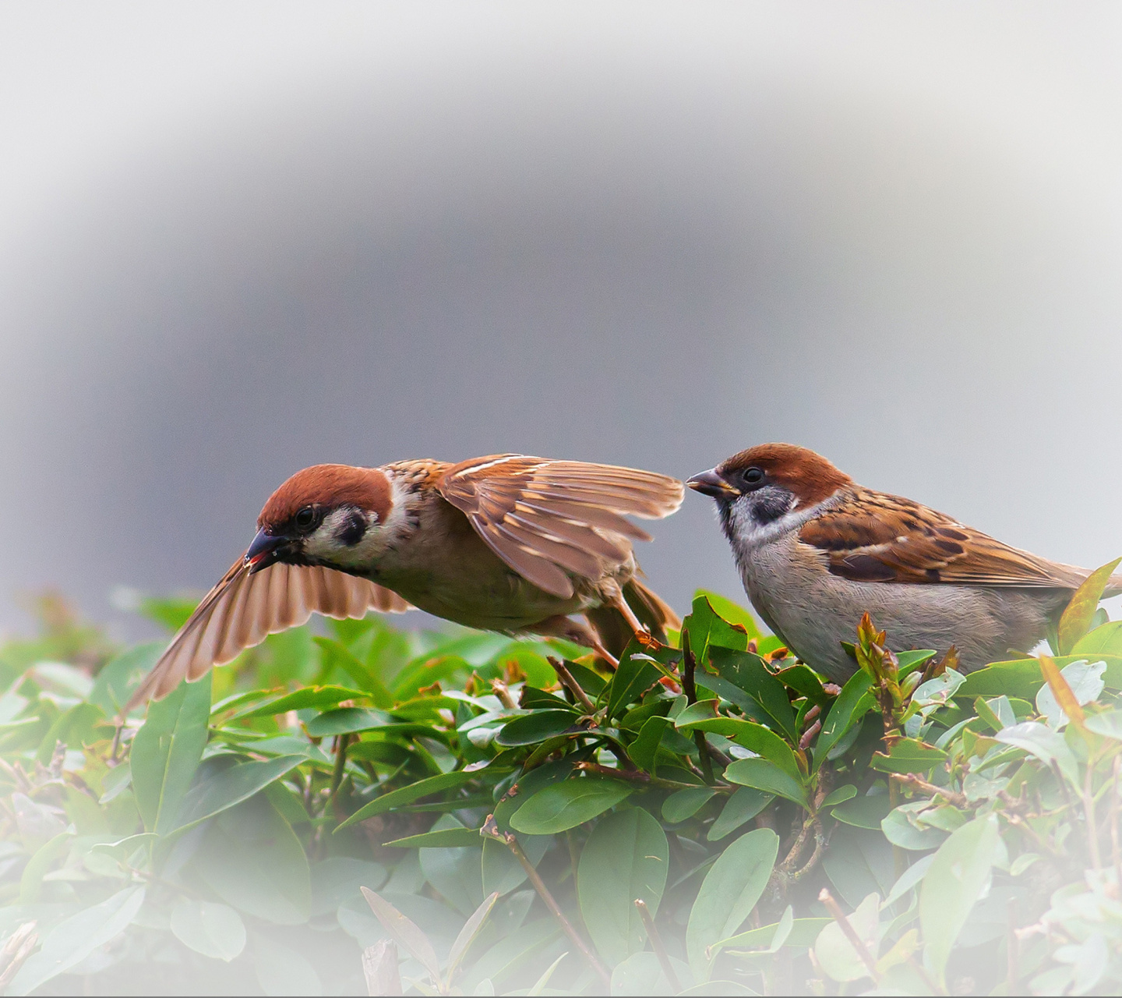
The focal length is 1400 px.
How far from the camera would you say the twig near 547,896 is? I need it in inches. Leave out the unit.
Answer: 15.6
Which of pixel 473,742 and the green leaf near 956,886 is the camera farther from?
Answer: pixel 473,742
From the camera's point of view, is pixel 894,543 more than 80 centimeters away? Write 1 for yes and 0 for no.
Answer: 0
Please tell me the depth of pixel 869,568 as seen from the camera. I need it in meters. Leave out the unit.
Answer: 0.493
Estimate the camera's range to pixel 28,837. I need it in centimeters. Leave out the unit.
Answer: 47.8
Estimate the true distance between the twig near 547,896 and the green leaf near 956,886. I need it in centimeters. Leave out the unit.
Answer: 12.2
